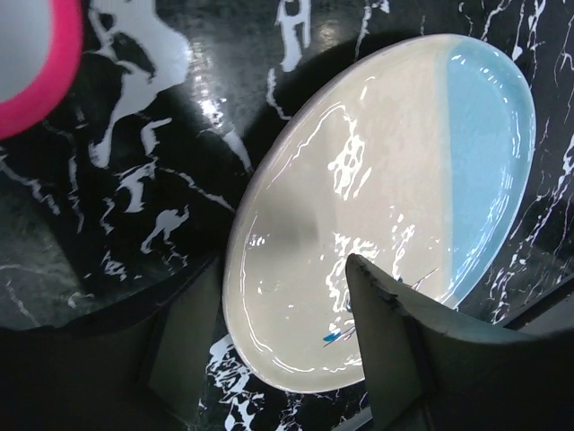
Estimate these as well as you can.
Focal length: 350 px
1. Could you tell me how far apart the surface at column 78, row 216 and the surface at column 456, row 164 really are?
About 185 mm.
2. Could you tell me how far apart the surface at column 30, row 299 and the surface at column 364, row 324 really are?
About 116 mm.
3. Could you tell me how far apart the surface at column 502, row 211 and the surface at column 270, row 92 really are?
About 190 mm.
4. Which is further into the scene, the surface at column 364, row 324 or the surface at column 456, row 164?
The surface at column 456, row 164.
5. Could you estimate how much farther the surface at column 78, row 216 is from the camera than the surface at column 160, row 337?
About 40 mm.
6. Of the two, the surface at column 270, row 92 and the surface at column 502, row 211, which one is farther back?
The surface at column 502, row 211.
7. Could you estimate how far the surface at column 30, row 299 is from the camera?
About 121 mm.
